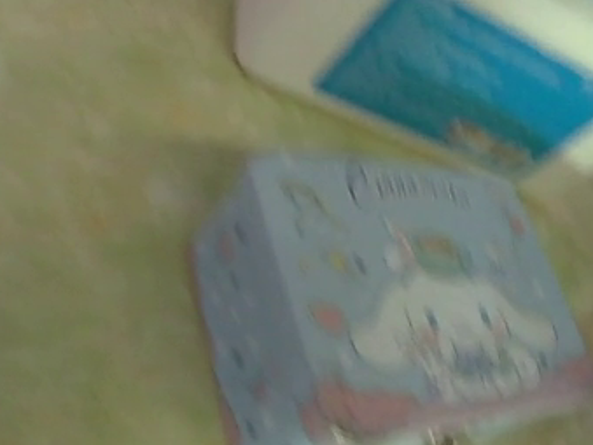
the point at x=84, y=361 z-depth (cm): 28
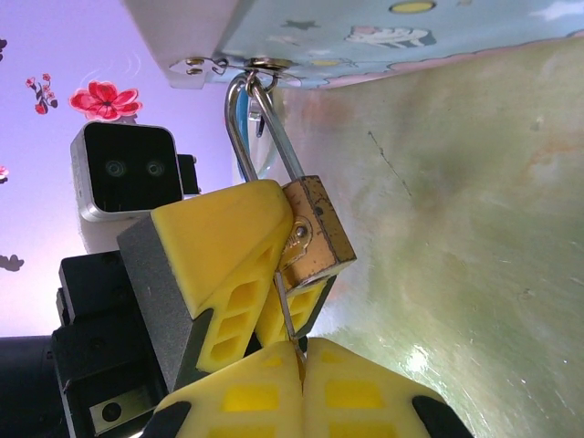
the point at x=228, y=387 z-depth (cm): 7
